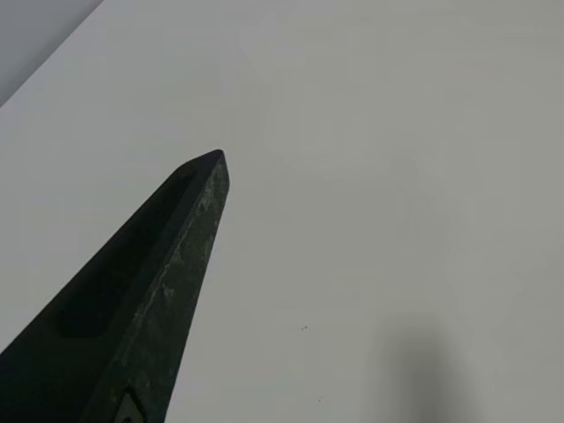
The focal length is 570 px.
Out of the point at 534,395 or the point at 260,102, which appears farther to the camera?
the point at 260,102

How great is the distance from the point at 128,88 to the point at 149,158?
0.083 m

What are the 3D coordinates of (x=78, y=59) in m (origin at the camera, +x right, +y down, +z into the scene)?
(-0.138, -0.106, 0.418)

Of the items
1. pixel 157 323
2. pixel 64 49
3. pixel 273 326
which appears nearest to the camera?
pixel 157 323

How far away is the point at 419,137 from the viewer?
304 millimetres

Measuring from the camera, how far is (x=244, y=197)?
289 millimetres

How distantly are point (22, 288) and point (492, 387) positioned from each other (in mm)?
199

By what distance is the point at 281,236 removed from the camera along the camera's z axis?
0.267 metres

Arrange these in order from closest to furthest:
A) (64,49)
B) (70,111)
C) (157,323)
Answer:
1. (157,323)
2. (70,111)
3. (64,49)

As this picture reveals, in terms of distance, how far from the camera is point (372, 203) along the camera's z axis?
27.4cm

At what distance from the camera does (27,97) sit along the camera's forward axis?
0.386 m

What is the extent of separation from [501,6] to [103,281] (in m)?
0.399

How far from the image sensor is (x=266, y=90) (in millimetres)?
356

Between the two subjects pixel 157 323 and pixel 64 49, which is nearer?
pixel 157 323

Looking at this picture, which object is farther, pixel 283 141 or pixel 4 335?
pixel 283 141

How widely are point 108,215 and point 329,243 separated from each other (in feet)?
0.364

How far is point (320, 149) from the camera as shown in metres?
0.308

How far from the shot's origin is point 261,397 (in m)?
0.211

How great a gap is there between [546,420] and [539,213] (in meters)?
0.101

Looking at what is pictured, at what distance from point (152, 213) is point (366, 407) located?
0.130 meters

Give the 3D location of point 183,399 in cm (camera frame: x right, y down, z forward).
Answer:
(-3.3, 6.6, 21.7)

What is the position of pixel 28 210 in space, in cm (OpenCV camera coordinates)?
(-12.2, -0.1, 30.5)

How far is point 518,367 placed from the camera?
20.1cm
